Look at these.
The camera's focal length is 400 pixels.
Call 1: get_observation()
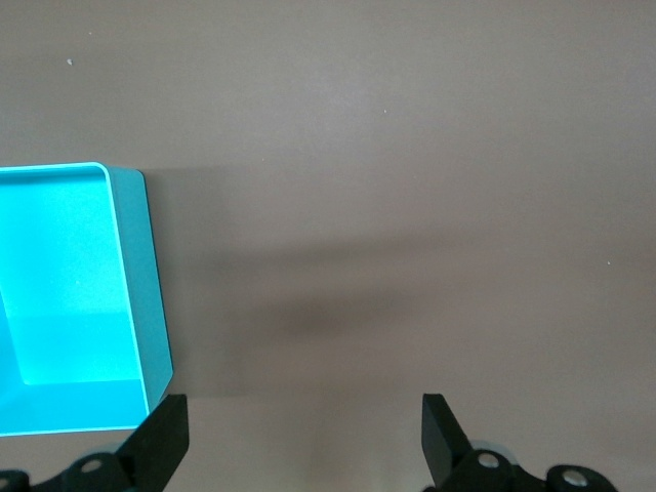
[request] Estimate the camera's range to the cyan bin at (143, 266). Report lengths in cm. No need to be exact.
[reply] 50cm.
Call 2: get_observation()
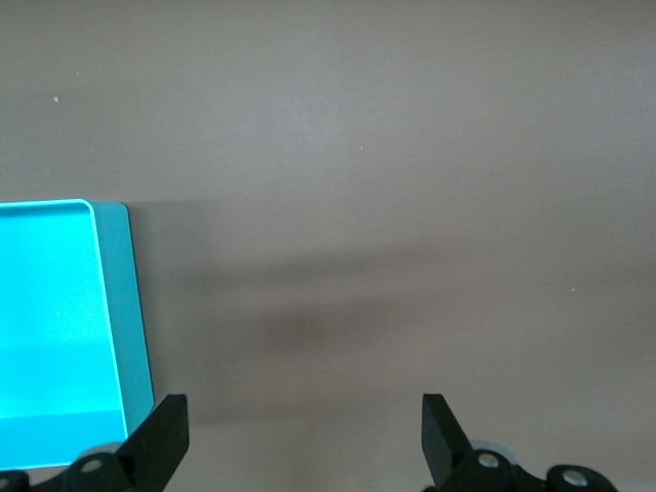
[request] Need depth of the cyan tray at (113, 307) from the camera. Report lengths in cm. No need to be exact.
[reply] 46cm.
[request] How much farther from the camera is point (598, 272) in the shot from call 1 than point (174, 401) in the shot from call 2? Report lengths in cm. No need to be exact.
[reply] 41cm.
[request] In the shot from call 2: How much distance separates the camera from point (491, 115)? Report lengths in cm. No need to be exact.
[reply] 53cm.
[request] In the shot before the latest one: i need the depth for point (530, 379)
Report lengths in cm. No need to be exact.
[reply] 58cm.
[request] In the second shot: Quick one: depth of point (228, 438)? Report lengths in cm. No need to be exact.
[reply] 60cm.
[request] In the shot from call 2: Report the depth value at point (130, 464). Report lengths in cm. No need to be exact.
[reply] 11cm.
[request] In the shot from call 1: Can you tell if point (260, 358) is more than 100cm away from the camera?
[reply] Nope.
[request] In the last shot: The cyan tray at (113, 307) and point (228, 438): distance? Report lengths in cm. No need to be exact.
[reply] 28cm.
